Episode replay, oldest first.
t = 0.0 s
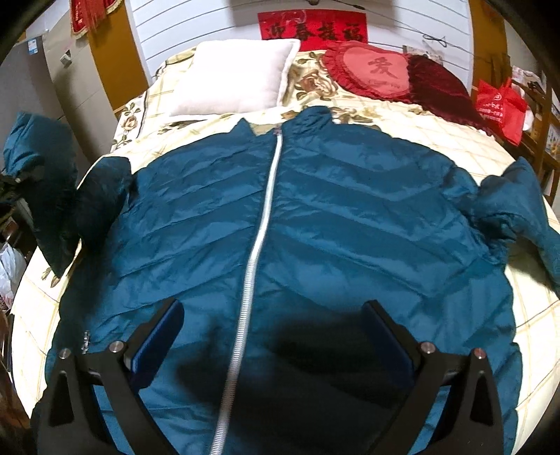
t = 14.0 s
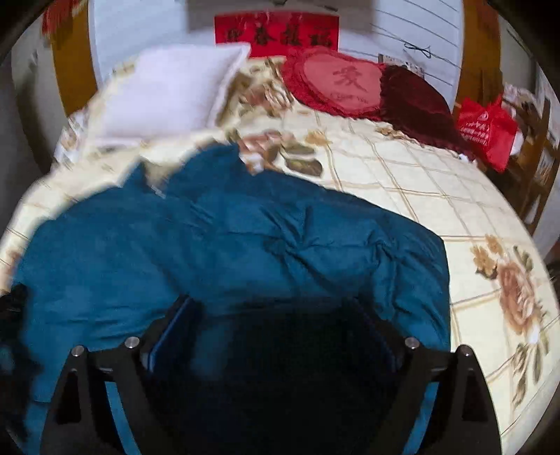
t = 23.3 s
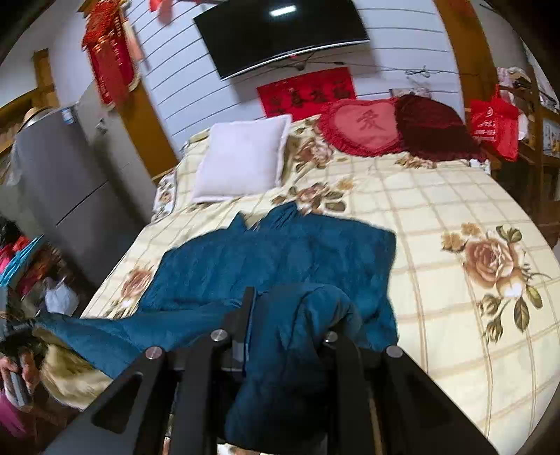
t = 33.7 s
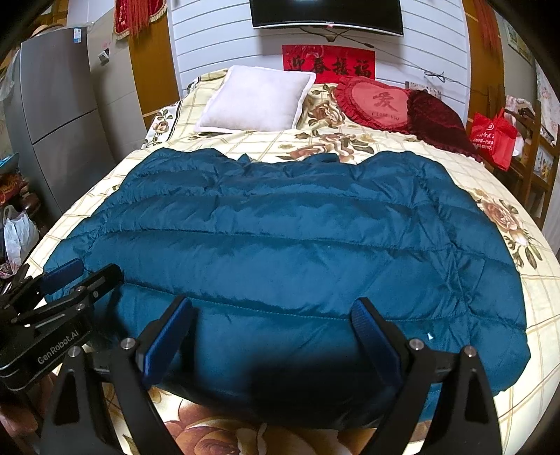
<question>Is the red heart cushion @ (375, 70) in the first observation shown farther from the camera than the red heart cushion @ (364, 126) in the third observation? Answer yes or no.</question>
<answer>No.</answer>
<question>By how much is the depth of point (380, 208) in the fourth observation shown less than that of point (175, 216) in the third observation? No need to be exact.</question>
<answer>0.72 m.</answer>
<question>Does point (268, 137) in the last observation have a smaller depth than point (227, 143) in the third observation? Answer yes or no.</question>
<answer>Yes.</answer>
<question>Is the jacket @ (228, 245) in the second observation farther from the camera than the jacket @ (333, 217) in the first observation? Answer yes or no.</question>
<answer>No.</answer>
